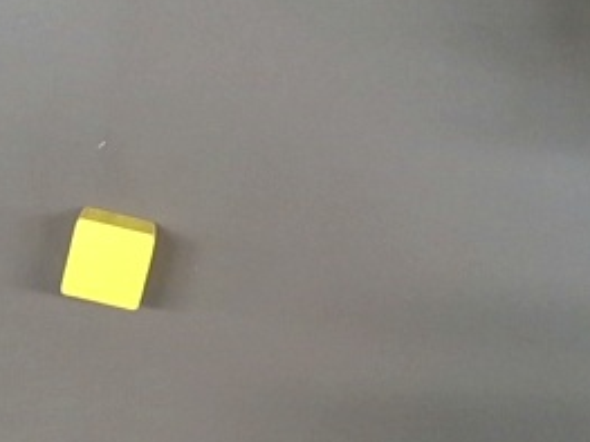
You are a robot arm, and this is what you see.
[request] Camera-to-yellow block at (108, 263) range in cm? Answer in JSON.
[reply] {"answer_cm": 53.5}
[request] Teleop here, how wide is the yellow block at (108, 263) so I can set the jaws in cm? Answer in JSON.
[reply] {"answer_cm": 4.8}
